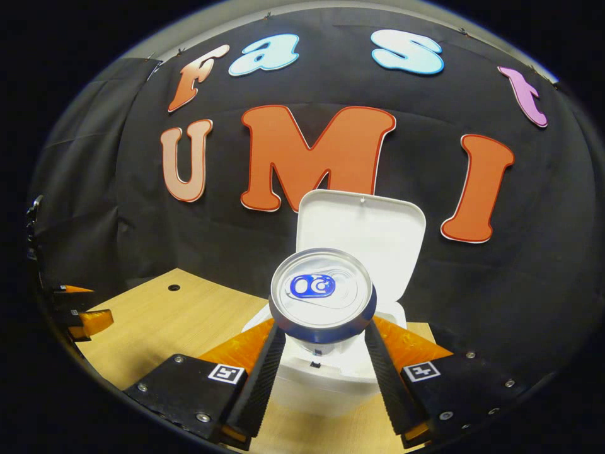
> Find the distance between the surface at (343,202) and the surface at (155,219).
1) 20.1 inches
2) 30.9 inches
2
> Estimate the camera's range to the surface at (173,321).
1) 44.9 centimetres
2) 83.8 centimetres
1
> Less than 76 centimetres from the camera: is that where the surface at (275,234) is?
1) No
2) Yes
2
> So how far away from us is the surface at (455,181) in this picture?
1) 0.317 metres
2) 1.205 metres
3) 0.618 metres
1
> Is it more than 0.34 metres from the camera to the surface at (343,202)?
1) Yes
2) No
2
